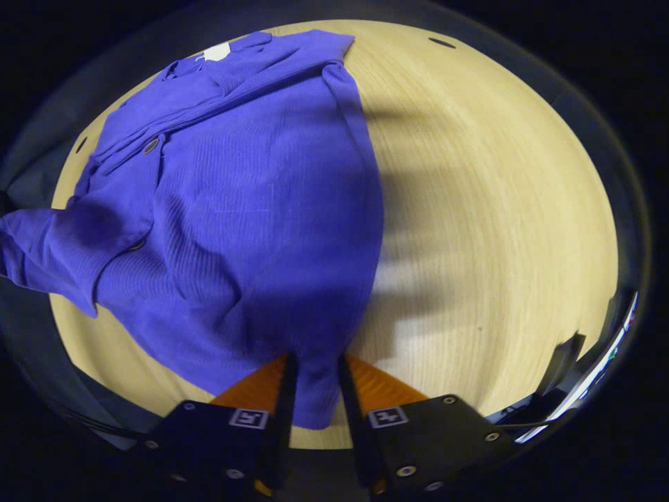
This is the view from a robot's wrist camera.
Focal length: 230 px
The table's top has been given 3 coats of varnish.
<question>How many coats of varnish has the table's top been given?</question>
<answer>It has been given 3 coats of varnish.</answer>
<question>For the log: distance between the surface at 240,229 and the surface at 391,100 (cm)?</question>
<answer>17.5</answer>
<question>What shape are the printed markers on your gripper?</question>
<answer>They are square.</answer>
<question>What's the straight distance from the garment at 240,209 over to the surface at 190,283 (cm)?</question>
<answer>6.8</answer>
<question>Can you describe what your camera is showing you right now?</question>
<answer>I see a garment with buttons spread out on a table with a pale wood-grain surface. Two gripper fingers with orange parts and square black-and-white markers reach in from the bottom of the view. The wide-angle lens curves the picture, and the corners are dark.</answer>
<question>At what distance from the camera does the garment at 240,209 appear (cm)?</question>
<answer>13.9</answer>
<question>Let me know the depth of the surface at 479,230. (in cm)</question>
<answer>13.5</answer>
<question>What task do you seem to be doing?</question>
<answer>I seem to be handling a piece of clothing on a table, perhaps to fold or straighten it.</answer>
